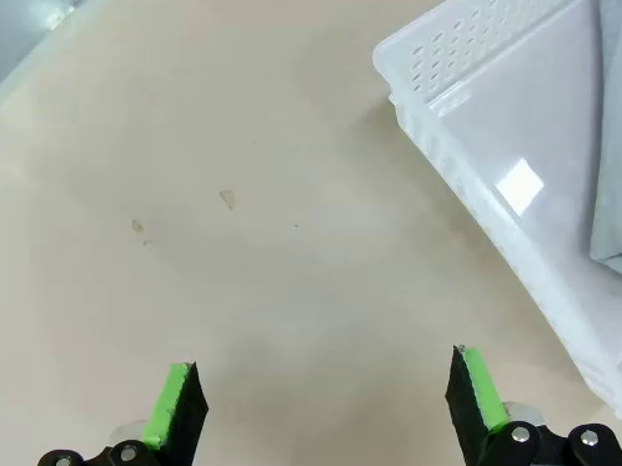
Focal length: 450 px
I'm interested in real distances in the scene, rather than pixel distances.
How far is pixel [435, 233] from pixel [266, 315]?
103 millimeters.
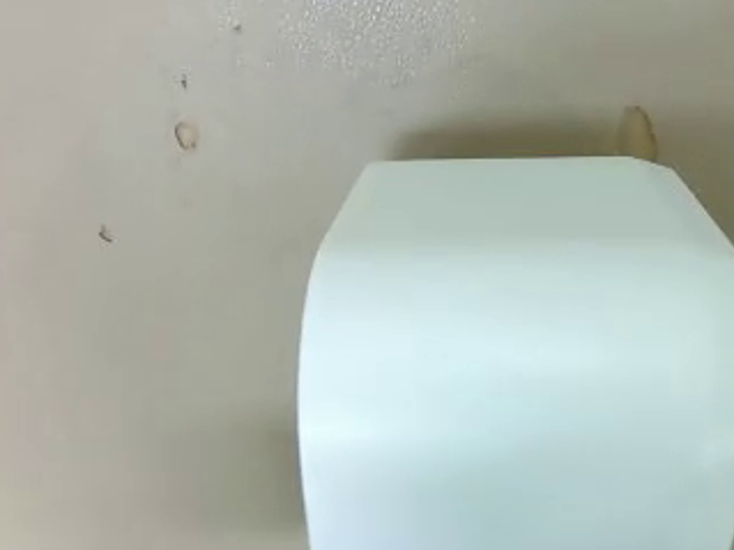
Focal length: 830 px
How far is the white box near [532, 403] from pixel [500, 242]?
17 millimeters.
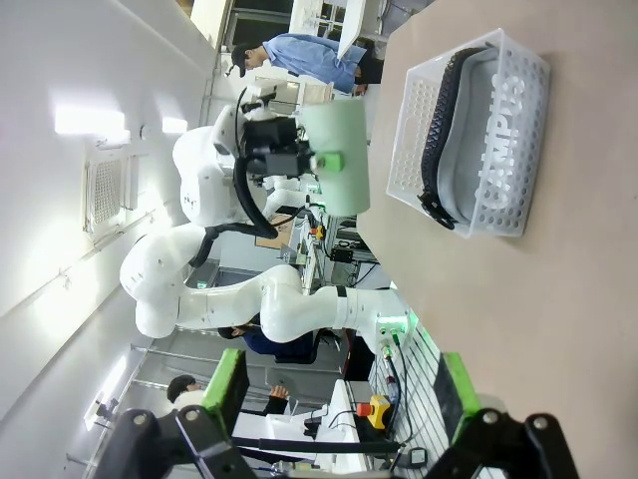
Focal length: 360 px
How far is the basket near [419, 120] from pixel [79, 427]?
3228 millimeters.
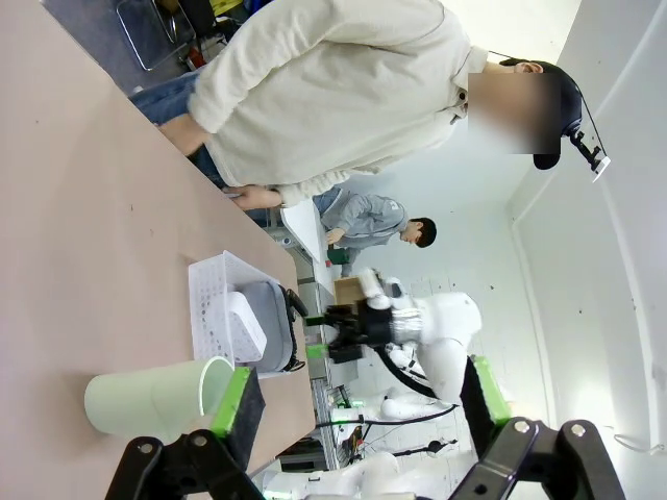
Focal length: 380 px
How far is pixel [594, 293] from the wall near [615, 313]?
265 millimeters.
